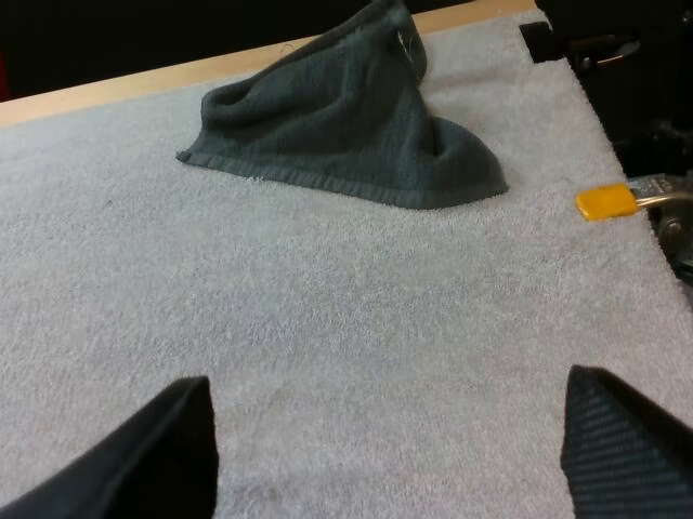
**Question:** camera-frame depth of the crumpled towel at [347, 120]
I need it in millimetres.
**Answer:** Approximately 528mm

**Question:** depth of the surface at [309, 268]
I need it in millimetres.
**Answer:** Approximately 435mm

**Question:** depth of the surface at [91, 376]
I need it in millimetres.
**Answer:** Approximately 409mm

